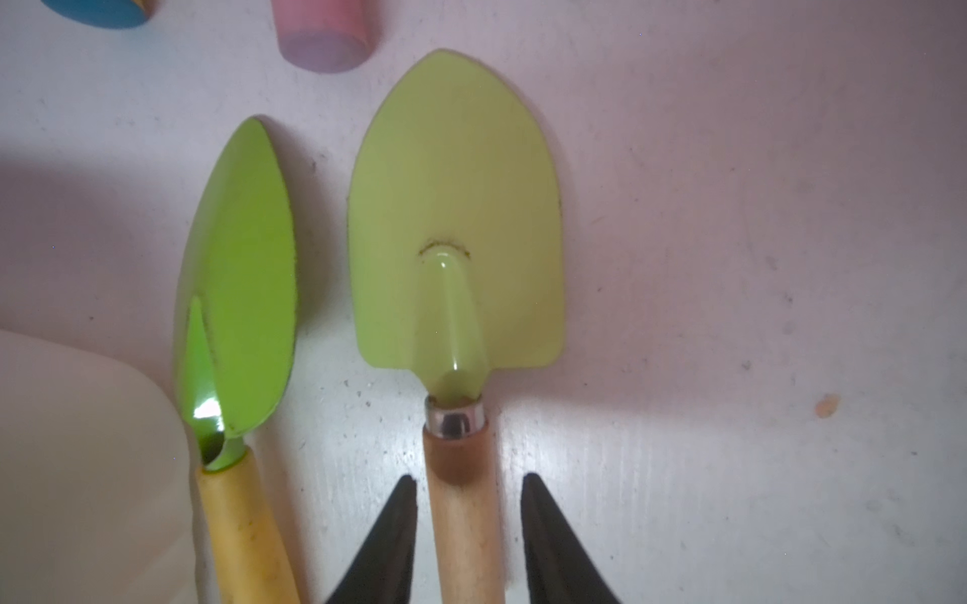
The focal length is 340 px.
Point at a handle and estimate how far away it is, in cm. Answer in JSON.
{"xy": [253, 569], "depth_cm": 12.3}
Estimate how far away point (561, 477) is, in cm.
12.5
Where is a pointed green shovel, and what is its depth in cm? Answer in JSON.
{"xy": [455, 204], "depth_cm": 10.7}
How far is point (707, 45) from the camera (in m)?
0.098
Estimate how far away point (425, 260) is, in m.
0.107
